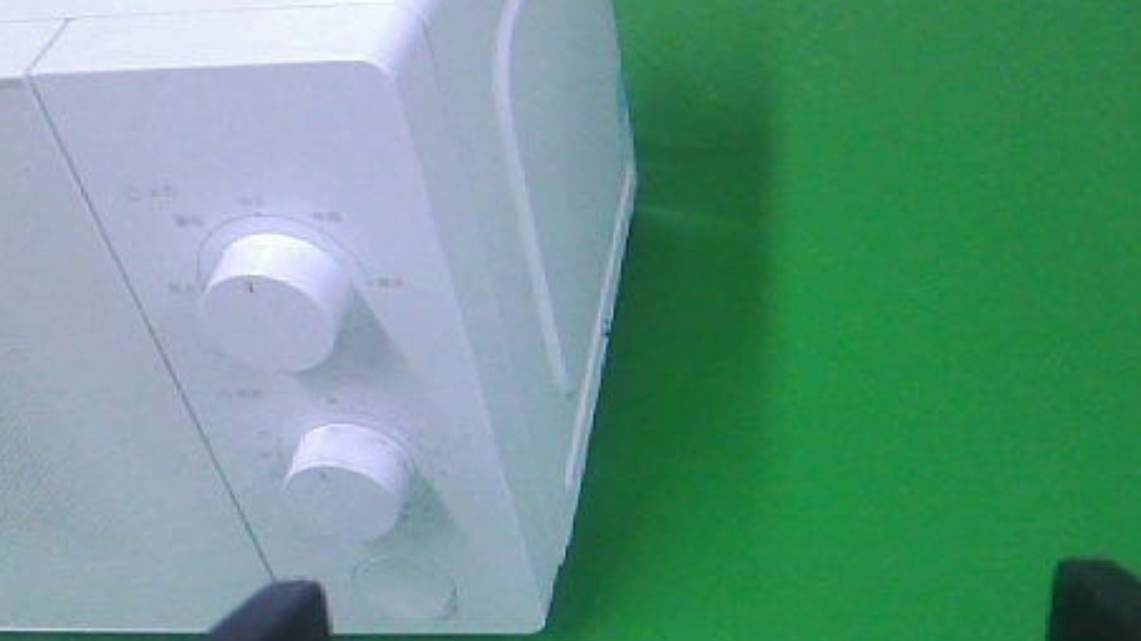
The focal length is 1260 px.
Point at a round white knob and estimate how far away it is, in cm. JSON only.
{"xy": [276, 299], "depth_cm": 32.9}
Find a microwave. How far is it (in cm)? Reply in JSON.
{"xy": [253, 177], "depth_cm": 32.2}
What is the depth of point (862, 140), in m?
0.675
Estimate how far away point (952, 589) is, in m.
0.469
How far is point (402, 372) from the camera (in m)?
0.365
